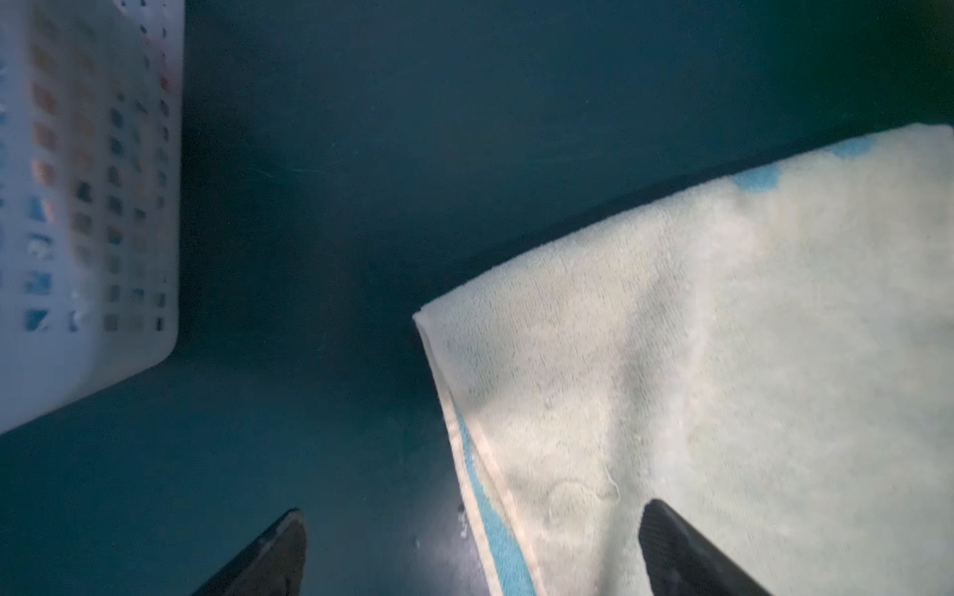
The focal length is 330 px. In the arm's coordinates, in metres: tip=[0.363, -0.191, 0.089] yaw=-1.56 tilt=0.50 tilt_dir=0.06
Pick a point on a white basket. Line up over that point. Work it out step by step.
White basket: pixel (91, 56)
Going straight down, the gripper lands at: (471, 437)
Error right in the image ≈ -0.132 m
Error up in the image ≈ 0.140 m
Image right, in the arm's axes = (cos(yaw), sin(yaw)) = (cos(-1.56), sin(-1.56)) = (0.011, -1.000)
Image up, in the arm's axes = (-sin(yaw), cos(yaw)) = (1.000, 0.011)
Move = error right * image right + error up * image up = -0.132 * (0.011, -1.000) + 0.140 * (1.000, 0.011) = (0.139, 0.134) m
Target = tip + move = (0.363, -0.191) + (0.139, 0.134) = (0.502, -0.057) m
Length of the move = sqrt(0.139^2 + 0.134^2) = 0.193 m
Lined up already (within 0.02 m)? 0.193 >= 0.02, so no
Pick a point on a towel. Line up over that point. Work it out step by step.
Towel: pixel (707, 356)
Going straight down, the gripper lands at: (471, 437)
Error right in the image ≈ 0.115 m
Error up in the image ≈ 0.037 m
Image right, in the arm's axes = (cos(yaw), sin(yaw)) = (cos(-1.56), sin(-1.56)) = (0.011, -1.000)
Image up, in the arm's axes = (-sin(yaw), cos(yaw)) = (1.000, 0.011)
Move = error right * image right + error up * image up = 0.115 * (0.011, -1.000) + 0.037 * (1.000, 0.011) = (0.038, -0.115) m
Target = tip + move = (0.363, -0.191) + (0.038, -0.115) = (0.401, -0.306) m
Length of the move = sqrt(0.038^2 + (-0.115)^2) = 0.121 m
Lined up already (within 0.02 m)? 0.121 >= 0.02, so no
